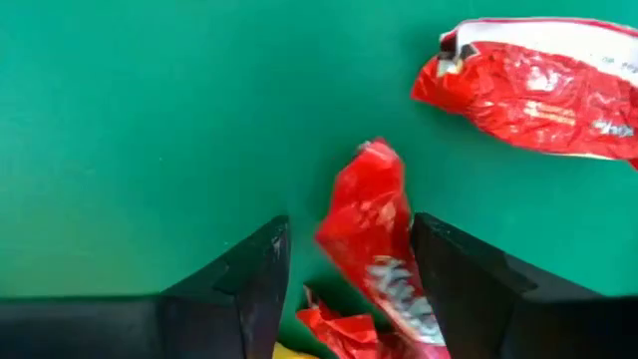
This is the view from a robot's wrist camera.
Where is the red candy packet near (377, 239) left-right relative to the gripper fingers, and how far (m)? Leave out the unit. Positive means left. -0.007
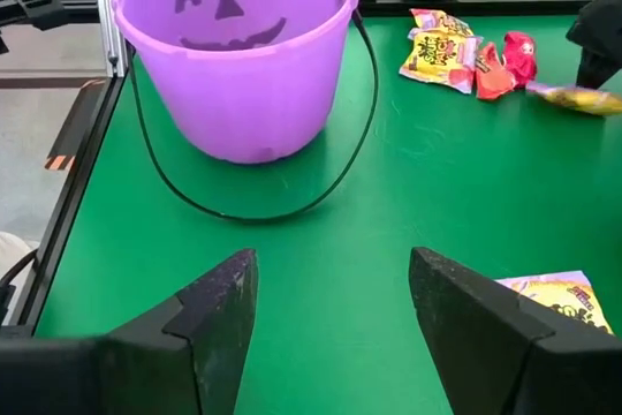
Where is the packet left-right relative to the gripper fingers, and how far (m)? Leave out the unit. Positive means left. -0.264
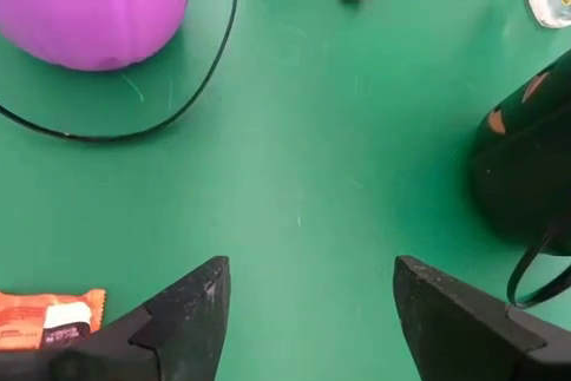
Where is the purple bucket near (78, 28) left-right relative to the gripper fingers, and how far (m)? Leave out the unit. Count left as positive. +0.130
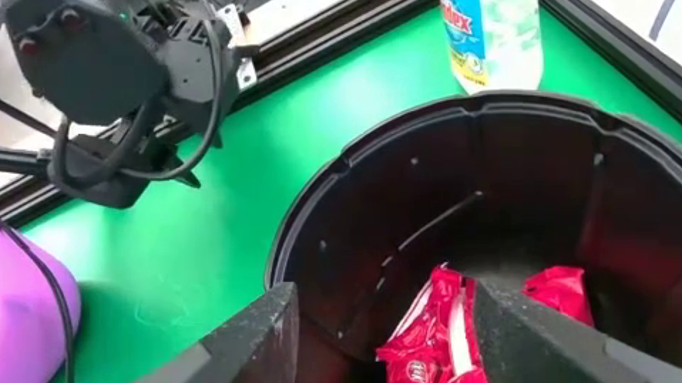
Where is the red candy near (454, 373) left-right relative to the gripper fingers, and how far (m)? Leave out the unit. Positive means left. -0.050
